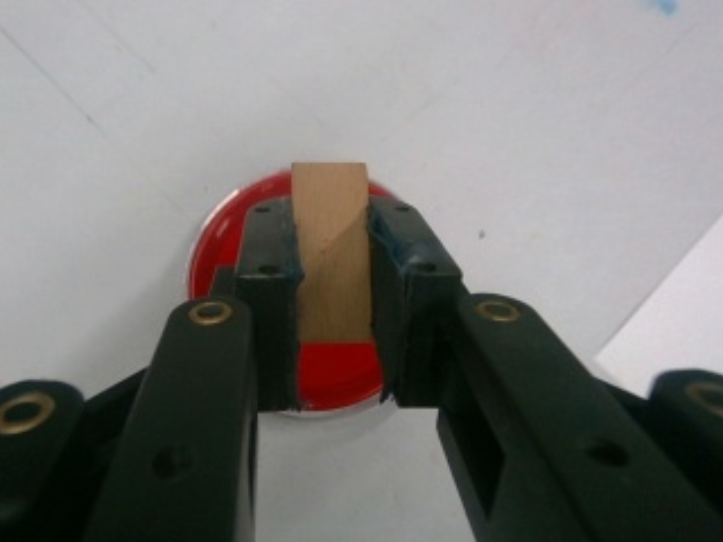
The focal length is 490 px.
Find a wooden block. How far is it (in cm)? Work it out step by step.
Location: (330, 186)
Edge pixels: (329, 162), (334, 341)
Apparent size = √((334 − 329)² + (341 − 162)²) = 179 px
Actual size ≈ 3.8 cm
Distance from the camera = focal length × actual size ÷ apparent size = 490 × 3.8 ÷ 179 = 10.4 cm
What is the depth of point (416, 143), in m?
0.18
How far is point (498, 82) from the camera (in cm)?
18.5
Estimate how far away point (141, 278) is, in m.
0.17
